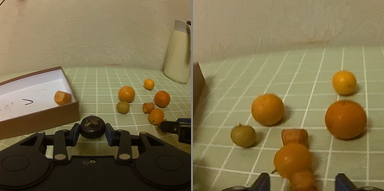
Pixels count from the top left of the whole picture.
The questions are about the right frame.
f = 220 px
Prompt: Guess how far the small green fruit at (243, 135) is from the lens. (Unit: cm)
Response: 23

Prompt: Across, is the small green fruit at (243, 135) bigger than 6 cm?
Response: No.

